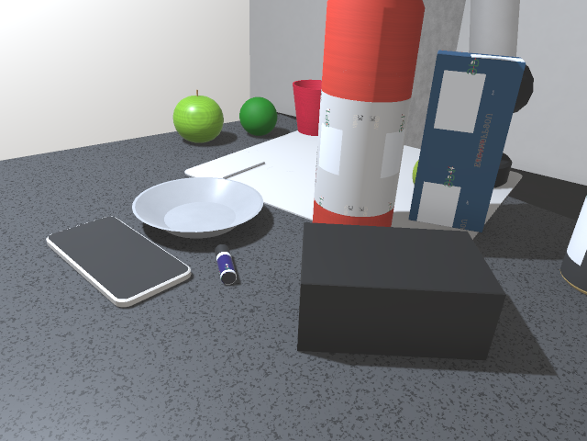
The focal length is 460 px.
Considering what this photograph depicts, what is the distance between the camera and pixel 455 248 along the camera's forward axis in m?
0.37

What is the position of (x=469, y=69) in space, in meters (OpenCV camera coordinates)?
(0.177, -0.152, 0.462)

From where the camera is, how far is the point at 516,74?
0.45 m

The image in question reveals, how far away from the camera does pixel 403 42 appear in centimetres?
39.5

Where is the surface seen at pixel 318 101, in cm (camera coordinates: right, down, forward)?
(4.4, -20.5, 79.9)

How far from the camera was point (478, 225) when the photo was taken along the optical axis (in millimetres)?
528

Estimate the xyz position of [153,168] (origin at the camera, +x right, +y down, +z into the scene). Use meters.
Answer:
(-0.200, -0.074, 0.670)

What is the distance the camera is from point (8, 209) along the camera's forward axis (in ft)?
1.77

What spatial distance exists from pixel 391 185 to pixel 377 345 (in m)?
0.18

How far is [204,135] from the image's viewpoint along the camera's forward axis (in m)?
0.75

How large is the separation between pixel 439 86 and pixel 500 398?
0.31 meters

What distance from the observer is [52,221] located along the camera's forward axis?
0.52 metres

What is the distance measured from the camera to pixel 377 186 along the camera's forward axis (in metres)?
0.45

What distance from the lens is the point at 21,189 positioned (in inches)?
23.17

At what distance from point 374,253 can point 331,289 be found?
0.190 feet

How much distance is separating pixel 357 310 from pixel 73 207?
0.38 meters

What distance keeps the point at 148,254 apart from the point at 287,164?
307 mm
